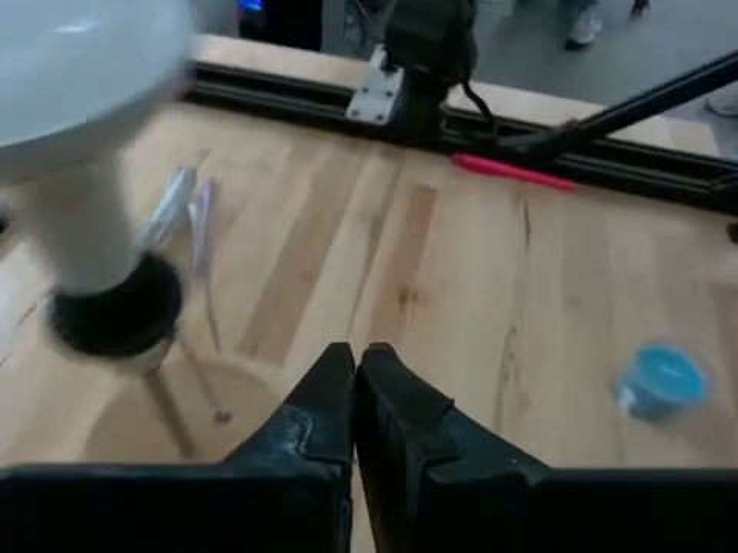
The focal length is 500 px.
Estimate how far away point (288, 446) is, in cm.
6.2
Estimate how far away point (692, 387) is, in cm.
36.2
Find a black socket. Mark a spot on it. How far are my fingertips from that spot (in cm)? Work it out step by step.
Where the fingertips would meet: pixel (357, 367), depth ≈ 11.0 cm
Black socket: pixel (116, 304), depth ≈ 22.0 cm
Forward = object depth - fingertip depth = 22.0 - 11.0 = 11.0 cm
Right of the fingertips ≈ -9.6 cm
Down from the fingertips ≈ -0.8 cm
Straight-line distance = √(forward² + right² + down²) = √(11.0² + (-9.6)² + (-0.8)²) = 14.6 cm
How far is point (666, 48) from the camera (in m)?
2.454
